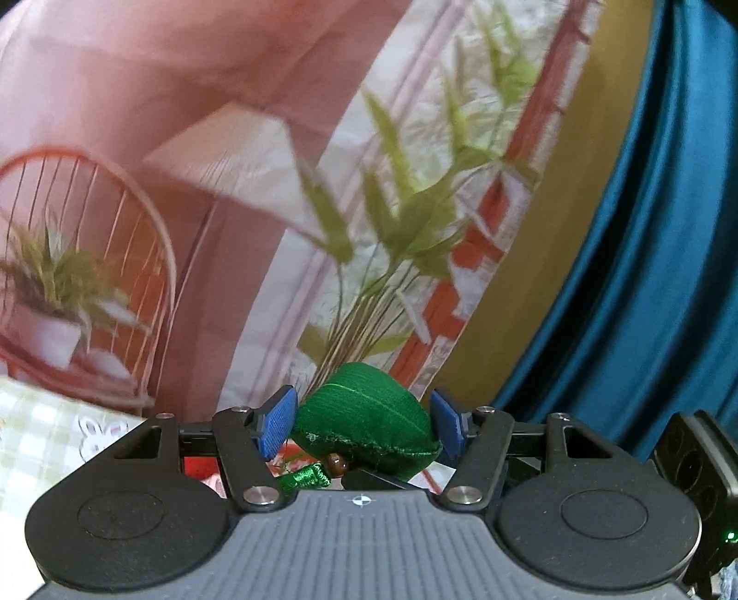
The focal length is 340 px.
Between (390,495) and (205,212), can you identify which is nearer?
(390,495)

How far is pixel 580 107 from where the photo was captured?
20.63 inches

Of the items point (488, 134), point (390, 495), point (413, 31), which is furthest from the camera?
point (488, 134)

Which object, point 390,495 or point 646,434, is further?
point 646,434

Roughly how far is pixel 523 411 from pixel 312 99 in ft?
2.598

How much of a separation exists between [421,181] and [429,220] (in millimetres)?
64

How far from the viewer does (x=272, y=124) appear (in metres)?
0.396

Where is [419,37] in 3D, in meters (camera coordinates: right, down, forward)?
(0.084, -0.406, 0.395)

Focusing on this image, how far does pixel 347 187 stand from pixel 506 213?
298mm

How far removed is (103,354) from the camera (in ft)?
1.413

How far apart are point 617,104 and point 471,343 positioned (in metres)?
0.697

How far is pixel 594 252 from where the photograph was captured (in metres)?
0.669

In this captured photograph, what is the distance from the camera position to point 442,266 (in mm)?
572

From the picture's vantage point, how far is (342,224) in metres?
0.488

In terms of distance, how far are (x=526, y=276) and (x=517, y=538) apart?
2.300ft

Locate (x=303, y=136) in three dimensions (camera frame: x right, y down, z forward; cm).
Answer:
(-8.0, -22.9, 41.7)

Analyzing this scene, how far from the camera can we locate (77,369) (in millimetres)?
417

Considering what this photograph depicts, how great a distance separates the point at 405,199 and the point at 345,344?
0.822ft

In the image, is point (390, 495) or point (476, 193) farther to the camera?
point (476, 193)

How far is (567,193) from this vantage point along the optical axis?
0.612 metres

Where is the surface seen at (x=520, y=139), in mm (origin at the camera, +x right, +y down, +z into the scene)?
(280, -302, 517)

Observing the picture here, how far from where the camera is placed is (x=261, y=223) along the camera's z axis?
1.469 feet

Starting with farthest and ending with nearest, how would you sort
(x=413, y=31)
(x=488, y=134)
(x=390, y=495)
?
1. (x=488, y=134)
2. (x=413, y=31)
3. (x=390, y=495)
